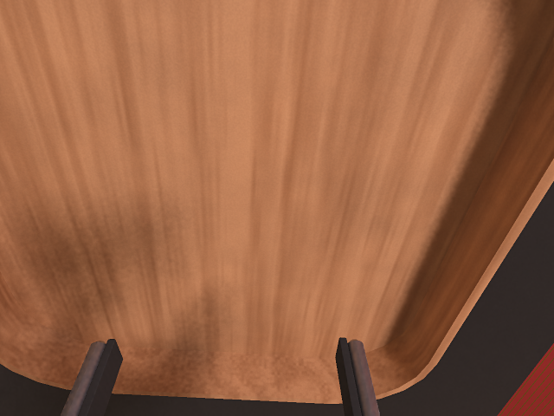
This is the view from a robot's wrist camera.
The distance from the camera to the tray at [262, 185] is 18.2 centimeters.
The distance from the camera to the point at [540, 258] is 21.5 centimeters.
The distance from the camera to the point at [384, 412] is 33.4 centimeters.
